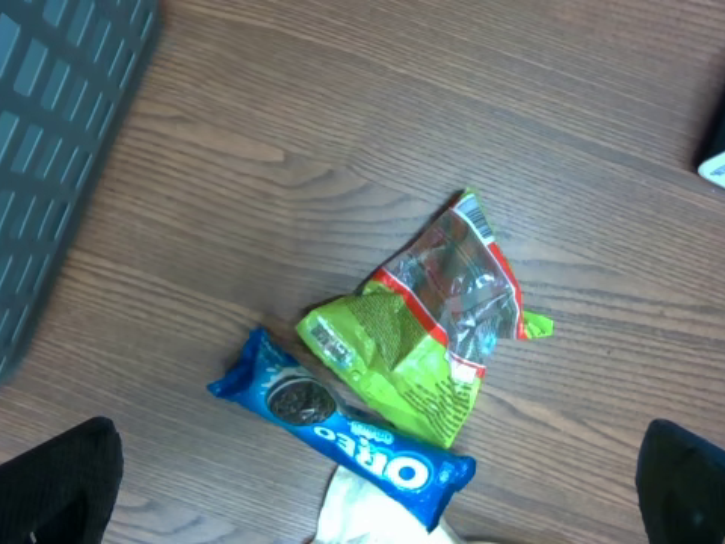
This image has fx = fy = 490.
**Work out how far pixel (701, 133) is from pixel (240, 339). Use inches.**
Around 15.9 in.

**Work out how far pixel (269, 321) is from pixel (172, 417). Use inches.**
Around 4.1 in.

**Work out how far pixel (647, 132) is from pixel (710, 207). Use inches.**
Around 3.2 in.

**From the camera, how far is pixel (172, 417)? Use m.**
Around 0.374 m.

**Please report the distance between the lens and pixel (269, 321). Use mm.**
Around 377 mm.

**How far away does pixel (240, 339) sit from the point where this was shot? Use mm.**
Around 376 mm.

